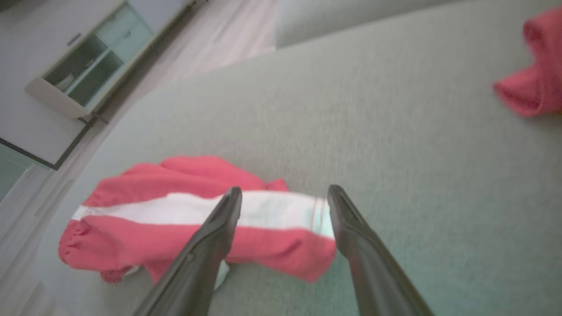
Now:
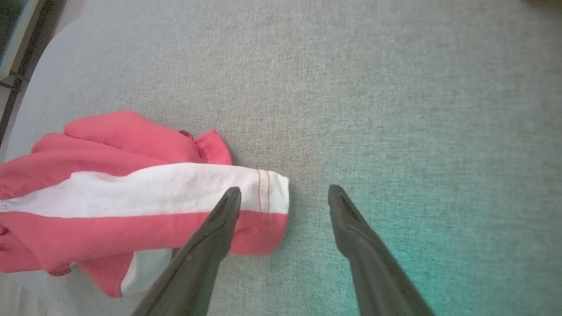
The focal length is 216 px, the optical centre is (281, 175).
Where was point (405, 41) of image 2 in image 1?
[433, 136]
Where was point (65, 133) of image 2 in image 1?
[161, 165]
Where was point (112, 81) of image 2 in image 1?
[199, 134]
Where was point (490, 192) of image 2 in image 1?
[504, 251]
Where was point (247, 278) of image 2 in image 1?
[292, 306]
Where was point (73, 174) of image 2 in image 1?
[169, 193]
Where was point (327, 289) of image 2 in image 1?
out of view
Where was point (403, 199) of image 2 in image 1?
[433, 250]
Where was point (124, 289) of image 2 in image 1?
hidden
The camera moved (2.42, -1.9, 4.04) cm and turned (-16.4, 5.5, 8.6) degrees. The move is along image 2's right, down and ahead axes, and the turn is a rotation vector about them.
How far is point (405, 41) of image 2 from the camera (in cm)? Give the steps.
Same point in image 1: (433, 136)
Lens distortion: small
Without the rotation = (433, 136) rotated by (16.4, -5.5, -8.6) degrees = (406, 49)
Parallax in y = 49 − 41 = 8 px, too small to triangulate
Depth ≈ 11.6 cm
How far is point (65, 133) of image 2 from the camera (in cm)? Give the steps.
Same point in image 1: (161, 165)
Lens distortion: too large to triangulate
Depth ≈ 17.7 cm
